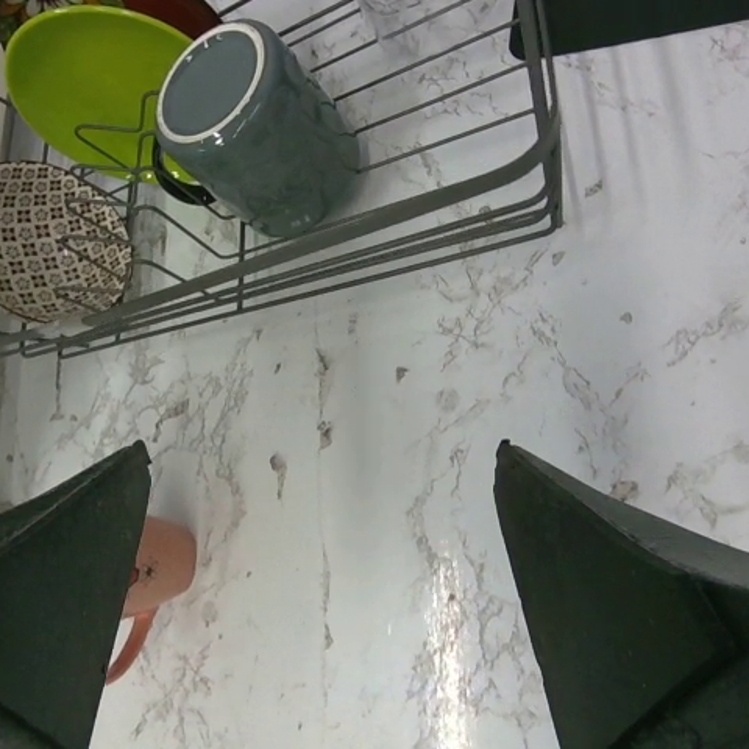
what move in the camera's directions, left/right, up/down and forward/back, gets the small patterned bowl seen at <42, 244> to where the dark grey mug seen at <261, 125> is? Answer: Right by 179 millimeters, up by 26 millimeters and back by 149 millimeters
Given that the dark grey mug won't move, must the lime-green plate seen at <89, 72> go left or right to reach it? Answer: Right
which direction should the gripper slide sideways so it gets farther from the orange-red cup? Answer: Right
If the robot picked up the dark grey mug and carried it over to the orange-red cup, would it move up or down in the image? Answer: Down
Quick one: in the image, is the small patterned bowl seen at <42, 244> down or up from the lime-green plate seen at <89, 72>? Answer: Down
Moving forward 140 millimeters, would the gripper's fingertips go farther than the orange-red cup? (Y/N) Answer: Y
